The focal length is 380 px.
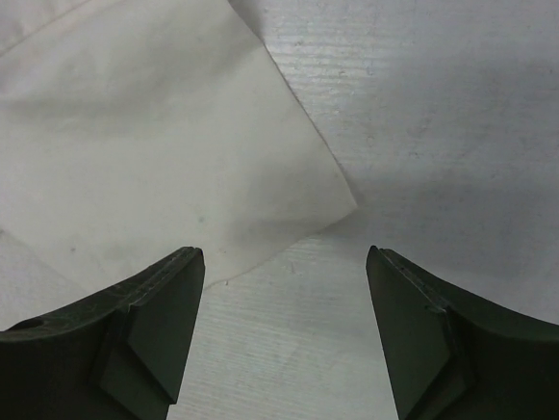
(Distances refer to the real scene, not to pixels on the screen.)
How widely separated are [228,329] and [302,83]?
13.9 centimetres

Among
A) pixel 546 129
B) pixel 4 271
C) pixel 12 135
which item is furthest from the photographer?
pixel 4 271

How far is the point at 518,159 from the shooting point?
0.498 ft

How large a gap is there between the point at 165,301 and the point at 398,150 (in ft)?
0.37

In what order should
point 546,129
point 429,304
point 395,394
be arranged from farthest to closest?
1. point 546,129
2. point 395,394
3. point 429,304

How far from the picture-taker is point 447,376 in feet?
0.25

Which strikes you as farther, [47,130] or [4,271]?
[4,271]

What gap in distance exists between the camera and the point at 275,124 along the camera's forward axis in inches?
6.83

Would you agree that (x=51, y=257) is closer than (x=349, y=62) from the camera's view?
No

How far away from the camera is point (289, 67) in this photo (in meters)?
0.17

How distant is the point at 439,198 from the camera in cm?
16.5

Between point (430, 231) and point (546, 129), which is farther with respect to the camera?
point (430, 231)

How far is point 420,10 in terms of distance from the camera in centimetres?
14.5

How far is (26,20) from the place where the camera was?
16.5cm

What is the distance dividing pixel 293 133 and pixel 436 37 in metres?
0.07

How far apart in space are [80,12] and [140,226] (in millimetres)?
107

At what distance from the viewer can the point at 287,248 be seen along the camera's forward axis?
191mm

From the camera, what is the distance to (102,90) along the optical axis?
0.17 meters

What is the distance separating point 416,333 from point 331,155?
0.310 feet

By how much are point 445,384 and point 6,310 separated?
28.7 centimetres

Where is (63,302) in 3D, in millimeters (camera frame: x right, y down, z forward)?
(-138, 59, 243)

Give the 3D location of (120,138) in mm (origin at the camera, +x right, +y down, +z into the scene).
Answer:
(-80, -36, 190)

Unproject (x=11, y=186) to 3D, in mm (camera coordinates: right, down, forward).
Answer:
(-146, -13, 207)
